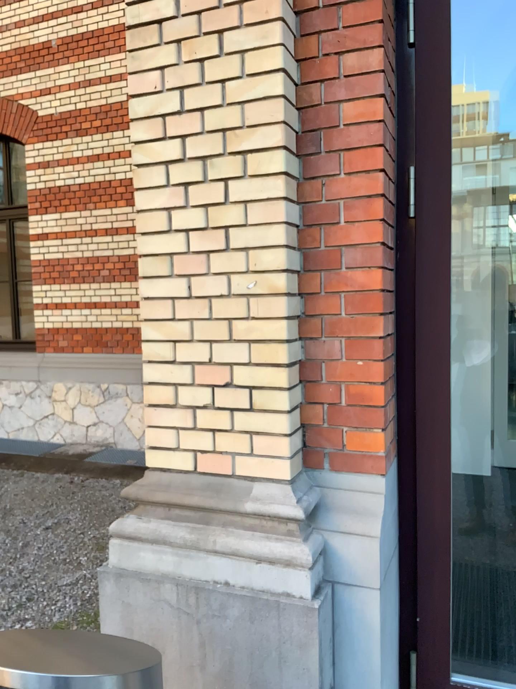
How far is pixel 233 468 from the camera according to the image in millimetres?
1777

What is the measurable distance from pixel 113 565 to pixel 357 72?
67.4 inches

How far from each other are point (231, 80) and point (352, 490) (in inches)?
50.0

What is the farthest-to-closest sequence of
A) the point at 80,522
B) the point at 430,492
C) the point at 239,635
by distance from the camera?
the point at 80,522 > the point at 430,492 > the point at 239,635

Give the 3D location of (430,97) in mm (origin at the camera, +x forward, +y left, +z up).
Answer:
(1831, -551, 763)

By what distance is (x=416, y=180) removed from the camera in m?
1.84

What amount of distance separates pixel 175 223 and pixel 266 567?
3.51ft

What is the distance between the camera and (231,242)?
1727mm

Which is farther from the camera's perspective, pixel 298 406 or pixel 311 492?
pixel 298 406

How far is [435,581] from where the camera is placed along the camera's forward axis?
1.93 meters

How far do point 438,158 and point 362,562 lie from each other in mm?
1282

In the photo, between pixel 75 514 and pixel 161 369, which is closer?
pixel 161 369

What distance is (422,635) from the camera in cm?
196

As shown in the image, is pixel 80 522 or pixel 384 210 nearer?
pixel 384 210

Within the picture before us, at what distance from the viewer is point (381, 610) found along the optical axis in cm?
193

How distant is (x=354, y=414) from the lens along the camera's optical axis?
5.80 ft

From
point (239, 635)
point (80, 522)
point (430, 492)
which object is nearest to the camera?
point (239, 635)

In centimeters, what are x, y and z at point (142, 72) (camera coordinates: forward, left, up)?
(179, 36, 82)

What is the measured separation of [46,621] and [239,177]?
7.88 feet

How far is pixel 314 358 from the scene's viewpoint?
1.80 m

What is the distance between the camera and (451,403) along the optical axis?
3.89m

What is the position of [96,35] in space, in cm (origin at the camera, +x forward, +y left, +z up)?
(184, 51, 97)

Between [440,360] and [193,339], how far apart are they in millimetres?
822
